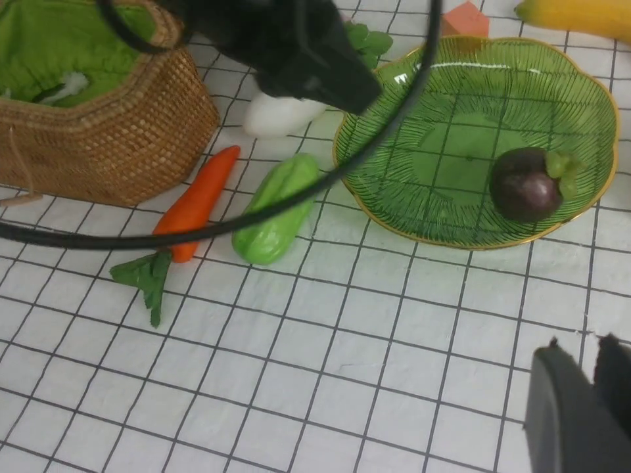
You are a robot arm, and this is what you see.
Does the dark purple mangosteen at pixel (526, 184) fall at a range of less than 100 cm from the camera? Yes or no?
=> yes
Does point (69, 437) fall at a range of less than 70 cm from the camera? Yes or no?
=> yes
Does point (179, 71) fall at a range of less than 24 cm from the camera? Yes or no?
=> no
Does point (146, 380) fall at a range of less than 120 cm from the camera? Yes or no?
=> yes
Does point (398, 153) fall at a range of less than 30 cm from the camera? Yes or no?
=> no
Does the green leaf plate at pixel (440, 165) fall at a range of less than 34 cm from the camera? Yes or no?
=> no
